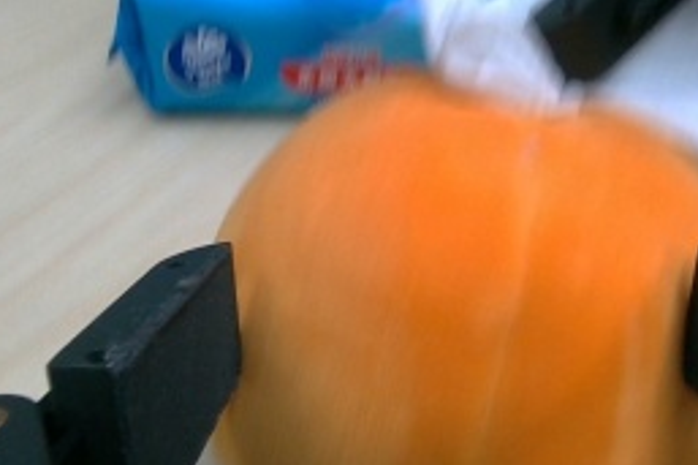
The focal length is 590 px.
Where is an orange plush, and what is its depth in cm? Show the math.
Pixel: (468, 420)
Edges: (243, 318), (683, 318)
Size in the image = 683 - 243 = 440 px
Actual size ≈ 7.2 cm
Depth = focal length × actual size / size in the image = 590 × 7.2 / 440 = 9.7 cm
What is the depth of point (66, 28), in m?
0.334
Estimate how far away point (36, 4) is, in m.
0.355
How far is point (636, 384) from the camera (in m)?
0.088
